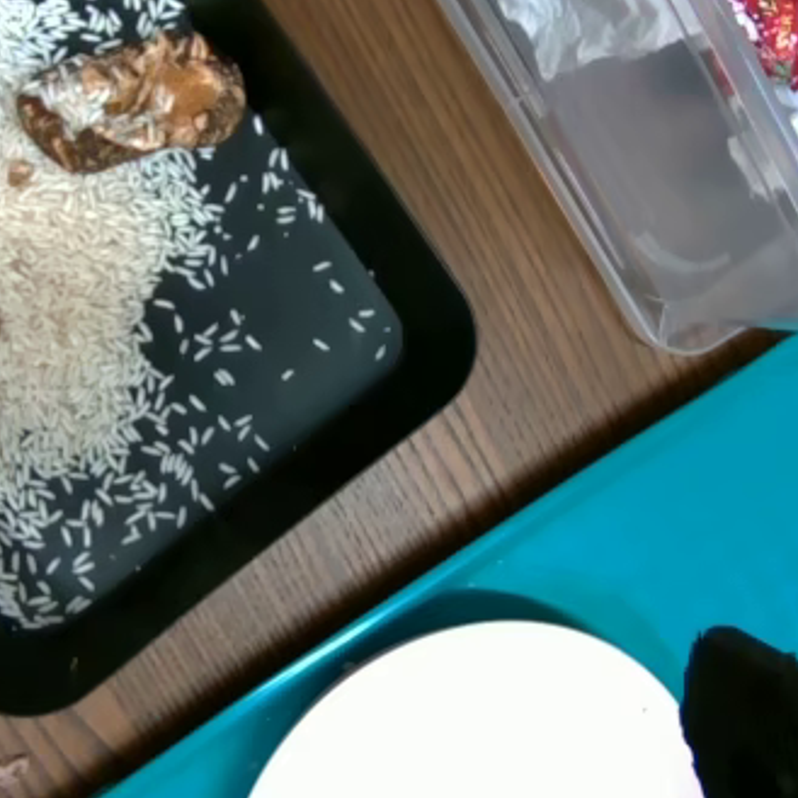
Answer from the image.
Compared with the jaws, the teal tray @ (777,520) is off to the right.
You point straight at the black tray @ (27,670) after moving 8.8 cm left and 11.5 cm down.
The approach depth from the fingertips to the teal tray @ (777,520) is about 19.1 cm.
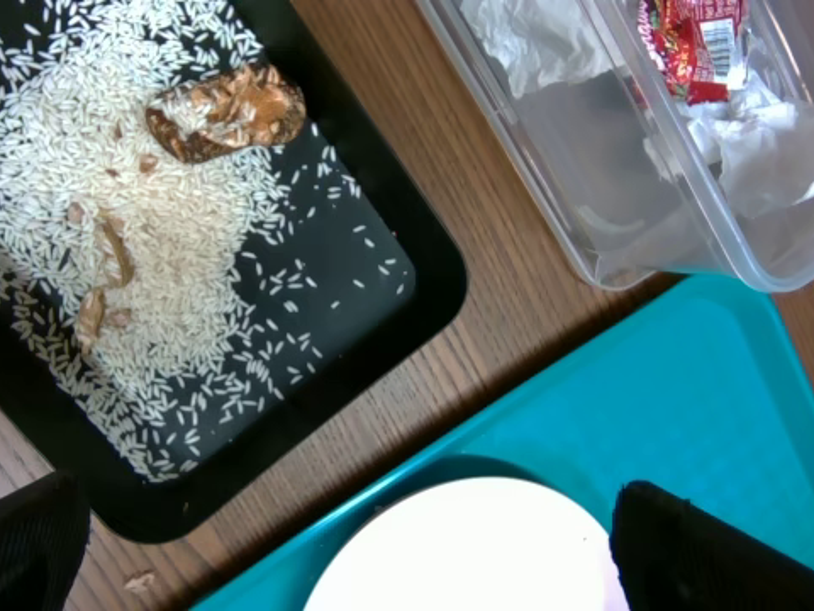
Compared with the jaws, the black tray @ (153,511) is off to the left.
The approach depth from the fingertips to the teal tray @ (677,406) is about 19.0 cm.
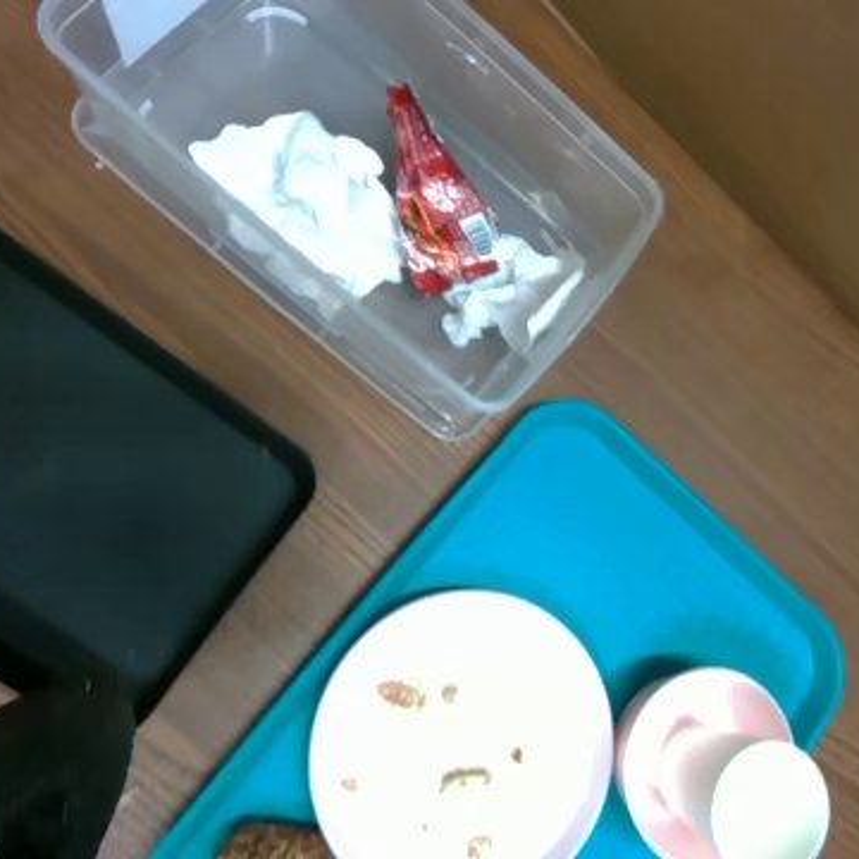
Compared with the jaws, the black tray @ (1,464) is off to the left.
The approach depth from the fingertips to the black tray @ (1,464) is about 30.9 cm.
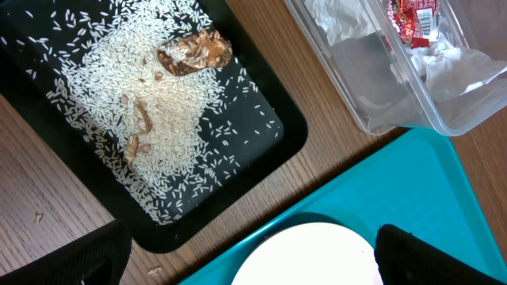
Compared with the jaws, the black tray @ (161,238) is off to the left.
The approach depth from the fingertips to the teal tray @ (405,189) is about 19.0 cm.
